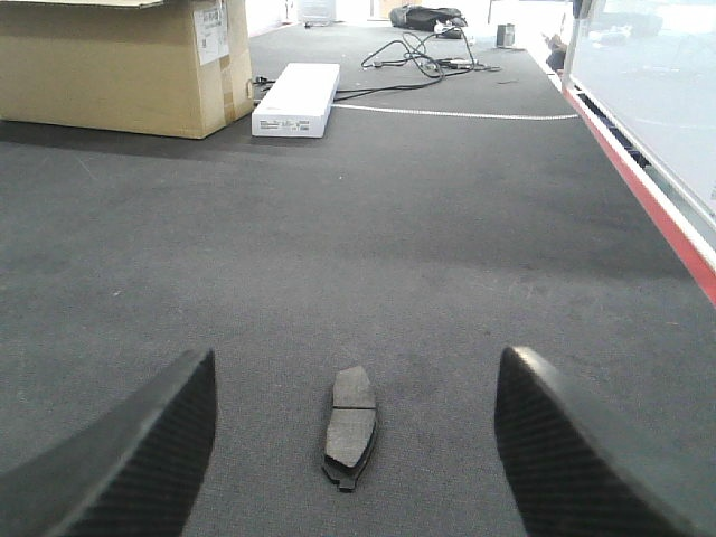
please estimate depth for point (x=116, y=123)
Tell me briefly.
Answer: About 1.095 meters from the camera.
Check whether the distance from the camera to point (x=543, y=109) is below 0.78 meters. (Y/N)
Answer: N
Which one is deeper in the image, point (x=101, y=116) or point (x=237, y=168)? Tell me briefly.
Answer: Point (x=101, y=116) is the more distant one.
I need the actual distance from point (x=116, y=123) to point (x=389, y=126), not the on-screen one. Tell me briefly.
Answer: Close to 0.551 meters.
